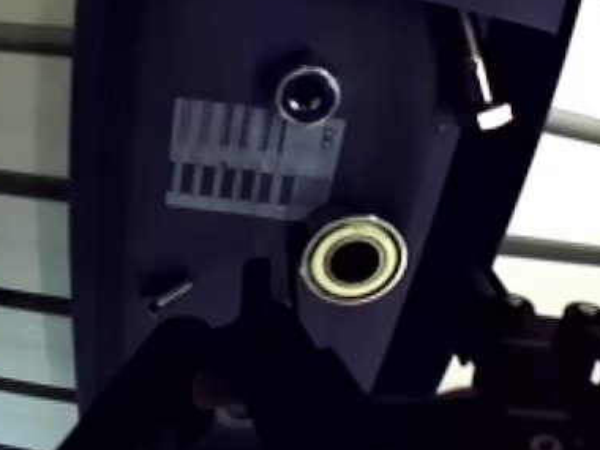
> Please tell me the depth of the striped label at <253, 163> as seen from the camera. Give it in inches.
7.2 inches
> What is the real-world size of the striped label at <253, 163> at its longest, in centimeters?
5.0 centimeters
